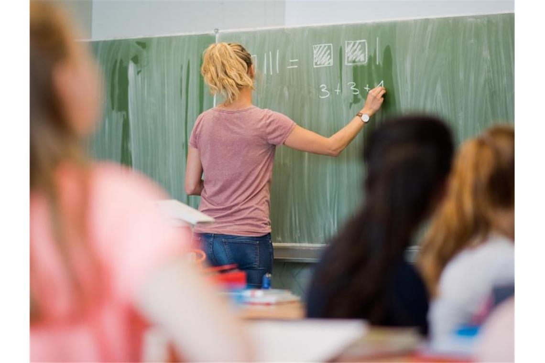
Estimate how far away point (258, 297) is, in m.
4.952
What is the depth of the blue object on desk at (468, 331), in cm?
455.6
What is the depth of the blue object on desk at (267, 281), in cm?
525.4
